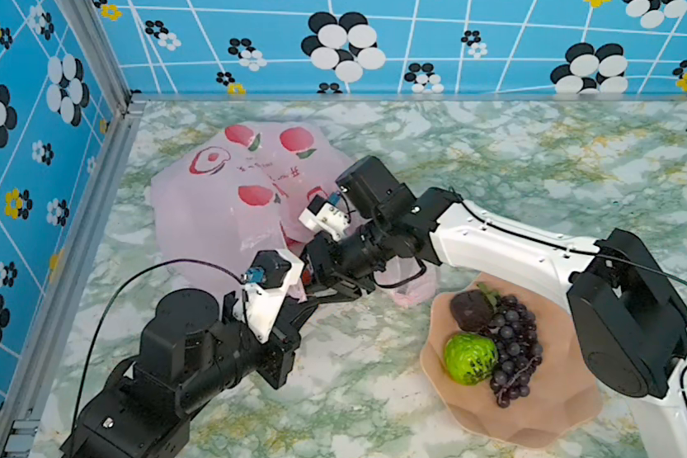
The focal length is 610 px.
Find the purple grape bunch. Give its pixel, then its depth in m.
(516, 369), 0.830 m
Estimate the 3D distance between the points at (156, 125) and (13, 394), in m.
0.514
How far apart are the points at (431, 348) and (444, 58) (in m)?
0.585
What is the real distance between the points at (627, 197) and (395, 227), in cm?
56.1
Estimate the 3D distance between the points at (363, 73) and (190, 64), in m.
0.348
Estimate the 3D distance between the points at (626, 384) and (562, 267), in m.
0.117
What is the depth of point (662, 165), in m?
1.122
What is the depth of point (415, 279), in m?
0.754
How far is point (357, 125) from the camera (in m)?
1.184
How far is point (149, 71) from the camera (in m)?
1.227
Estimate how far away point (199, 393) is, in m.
0.614
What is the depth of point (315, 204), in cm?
86.3
